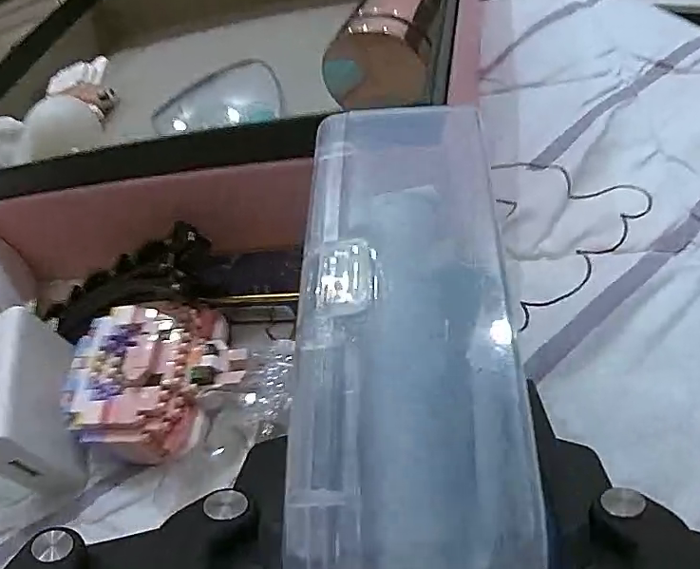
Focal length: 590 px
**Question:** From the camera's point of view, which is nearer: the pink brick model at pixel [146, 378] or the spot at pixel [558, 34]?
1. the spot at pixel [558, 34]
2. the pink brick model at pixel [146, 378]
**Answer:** 2.

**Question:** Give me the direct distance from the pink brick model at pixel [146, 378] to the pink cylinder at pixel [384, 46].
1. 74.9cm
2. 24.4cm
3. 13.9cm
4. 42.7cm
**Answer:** 3.

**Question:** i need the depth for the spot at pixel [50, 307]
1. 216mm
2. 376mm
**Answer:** 1.

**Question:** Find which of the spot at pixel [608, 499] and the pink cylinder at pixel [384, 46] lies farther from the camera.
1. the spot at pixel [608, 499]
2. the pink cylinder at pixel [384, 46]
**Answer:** 2.

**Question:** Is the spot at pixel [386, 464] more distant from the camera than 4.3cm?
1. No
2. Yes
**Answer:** 2.

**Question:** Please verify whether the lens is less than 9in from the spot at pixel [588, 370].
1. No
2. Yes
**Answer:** 2.

